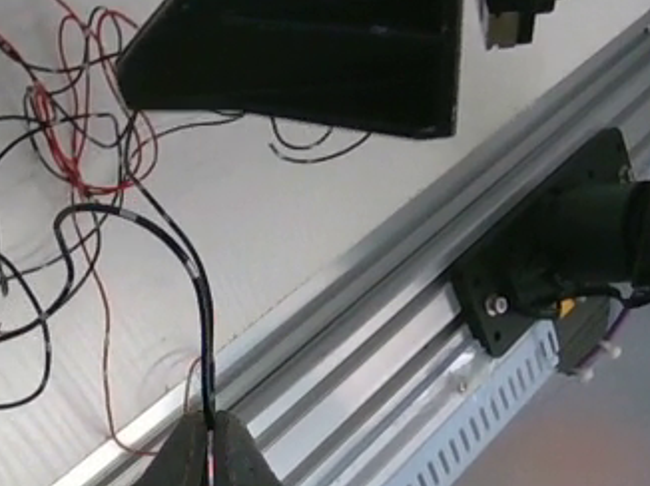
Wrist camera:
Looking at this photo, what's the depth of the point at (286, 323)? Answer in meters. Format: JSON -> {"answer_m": 0.407}
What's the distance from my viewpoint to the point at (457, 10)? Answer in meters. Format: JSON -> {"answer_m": 0.166}
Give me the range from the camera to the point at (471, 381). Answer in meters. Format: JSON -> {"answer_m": 0.505}
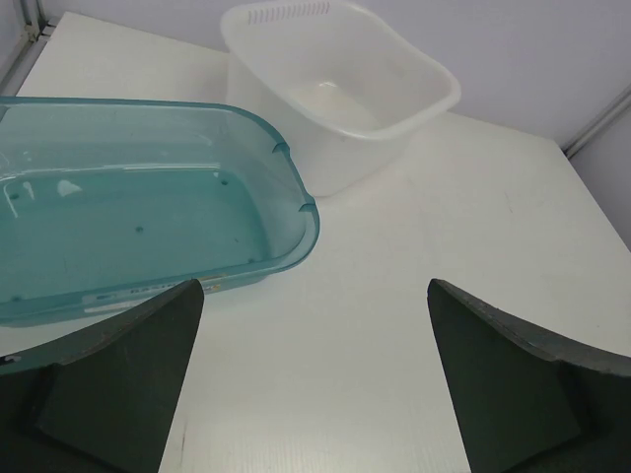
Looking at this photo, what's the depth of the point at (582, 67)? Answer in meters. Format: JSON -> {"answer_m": 0.822}
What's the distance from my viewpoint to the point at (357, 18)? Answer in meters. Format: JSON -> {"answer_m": 0.683}
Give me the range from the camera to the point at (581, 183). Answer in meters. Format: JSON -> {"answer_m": 0.896}
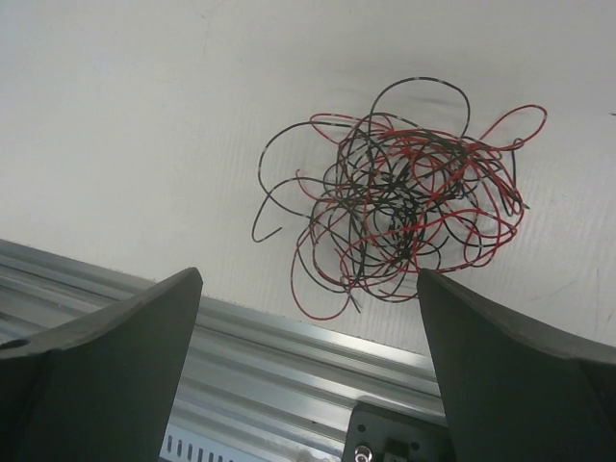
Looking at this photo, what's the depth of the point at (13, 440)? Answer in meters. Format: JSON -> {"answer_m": 0.061}
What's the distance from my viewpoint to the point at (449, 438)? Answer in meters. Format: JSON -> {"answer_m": 0.270}
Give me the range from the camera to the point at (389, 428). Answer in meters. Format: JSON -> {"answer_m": 0.281}
